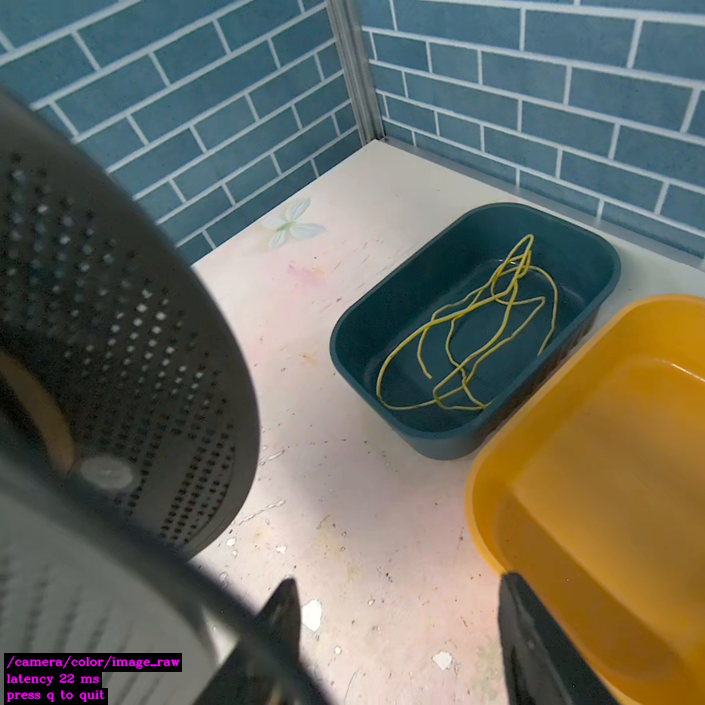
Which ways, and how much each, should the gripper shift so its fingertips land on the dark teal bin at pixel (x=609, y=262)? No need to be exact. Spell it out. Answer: right: seven inches, then up: zero inches, then forward: eleven inches
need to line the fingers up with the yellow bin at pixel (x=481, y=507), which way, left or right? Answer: right
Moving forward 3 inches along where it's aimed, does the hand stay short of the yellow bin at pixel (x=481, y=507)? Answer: yes
